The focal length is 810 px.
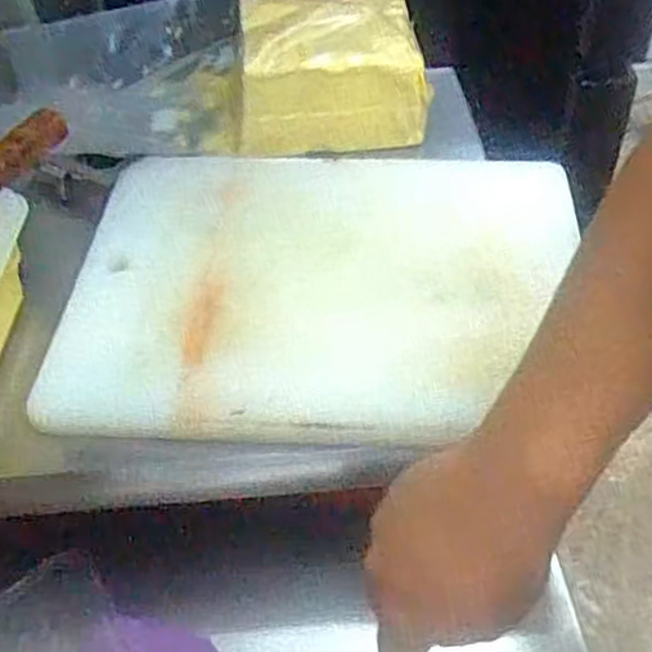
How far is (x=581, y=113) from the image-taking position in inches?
36.45

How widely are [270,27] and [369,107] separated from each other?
114 mm

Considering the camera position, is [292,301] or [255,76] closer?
[292,301]

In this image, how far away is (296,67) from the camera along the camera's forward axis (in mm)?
694

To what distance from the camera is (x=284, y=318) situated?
605 millimetres

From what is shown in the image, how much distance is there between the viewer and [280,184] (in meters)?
0.697

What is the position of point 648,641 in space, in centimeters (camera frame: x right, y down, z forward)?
(51.8, 50.5, 130.9)

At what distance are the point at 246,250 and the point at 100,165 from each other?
6.65 inches

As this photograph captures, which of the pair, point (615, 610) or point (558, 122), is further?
point (615, 610)

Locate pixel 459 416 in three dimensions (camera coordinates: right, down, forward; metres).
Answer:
(0.089, 0.060, 0.537)

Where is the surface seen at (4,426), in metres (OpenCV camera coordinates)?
(-0.217, 0.068, 0.548)

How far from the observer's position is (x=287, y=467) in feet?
1.778

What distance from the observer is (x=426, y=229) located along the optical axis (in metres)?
0.659

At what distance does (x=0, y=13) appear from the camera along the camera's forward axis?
1.159 m

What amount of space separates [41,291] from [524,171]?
1.373 ft

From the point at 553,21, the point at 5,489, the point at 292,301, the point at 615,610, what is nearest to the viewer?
the point at 5,489

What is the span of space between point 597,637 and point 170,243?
1.045 m

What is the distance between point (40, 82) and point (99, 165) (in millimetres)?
143

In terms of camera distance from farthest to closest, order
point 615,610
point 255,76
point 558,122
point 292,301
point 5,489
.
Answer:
point 615,610 > point 558,122 > point 255,76 > point 292,301 > point 5,489

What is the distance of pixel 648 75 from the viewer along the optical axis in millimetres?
917

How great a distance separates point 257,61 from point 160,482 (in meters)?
0.372

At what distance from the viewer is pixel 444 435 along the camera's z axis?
0.534 m

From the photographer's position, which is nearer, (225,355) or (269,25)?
(225,355)
